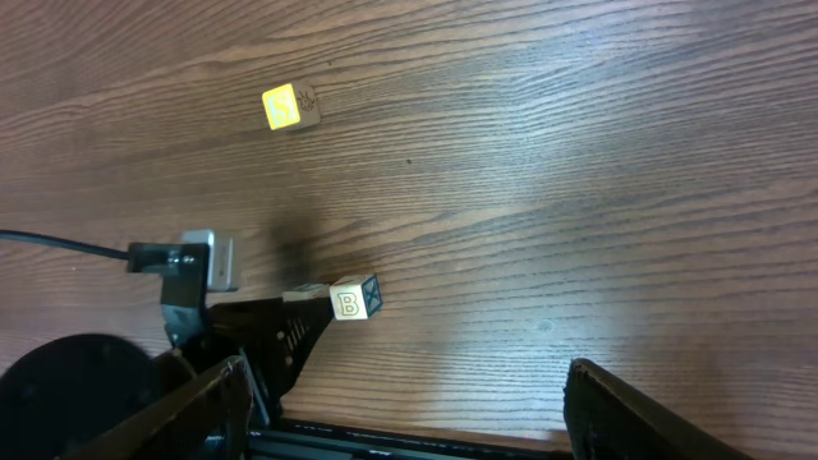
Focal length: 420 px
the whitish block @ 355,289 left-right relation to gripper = left
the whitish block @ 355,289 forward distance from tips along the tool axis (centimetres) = 21.0
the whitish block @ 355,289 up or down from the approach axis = down
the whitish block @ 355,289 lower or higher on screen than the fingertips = higher
